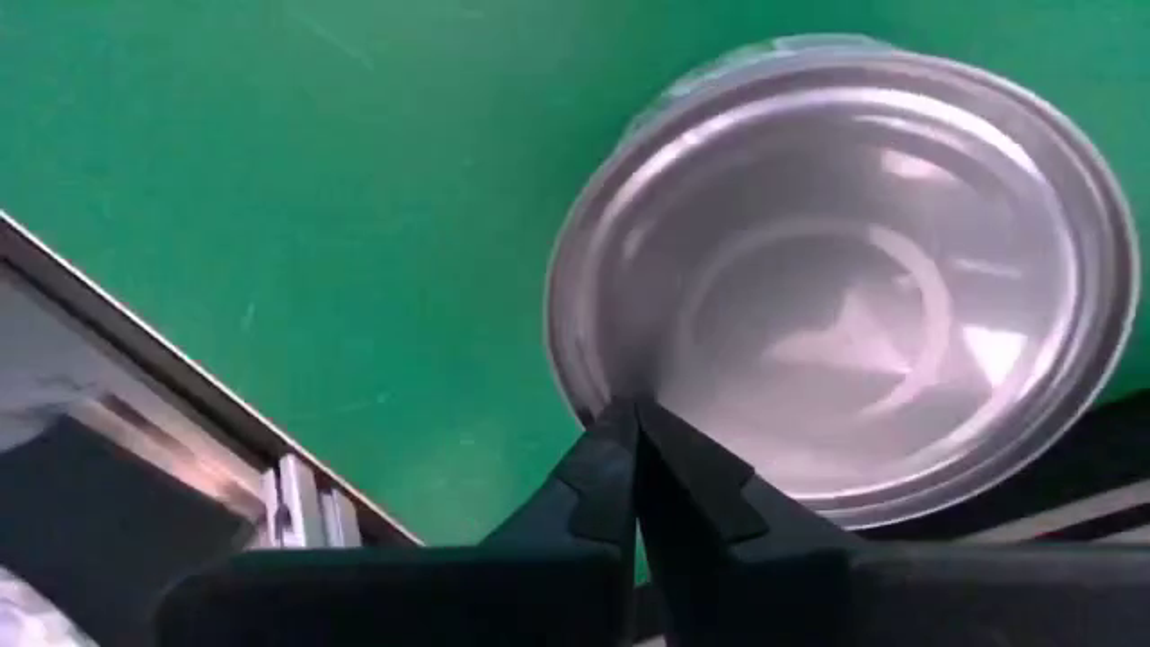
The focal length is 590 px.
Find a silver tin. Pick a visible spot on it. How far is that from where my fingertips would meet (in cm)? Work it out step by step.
Where the fingertips would meet: pixel (641, 425), depth: about 10.9 cm
Silver tin: pixel (845, 261), depth: about 10.4 cm
Forward = object depth - fingertip depth = 10.4 - 10.9 = -0.5 cm
Right of the fingertips: about 3.6 cm
Down from the fingertips: about -3.0 cm
Straight-line distance = sqrt(forward^2 + right^2 + down^2) = sqrt((-0.5)^2 + 3.6^2 + (-3.0)^2) = 4.7 cm
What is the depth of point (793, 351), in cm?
11.2
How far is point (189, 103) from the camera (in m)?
0.12
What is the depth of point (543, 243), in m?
0.12
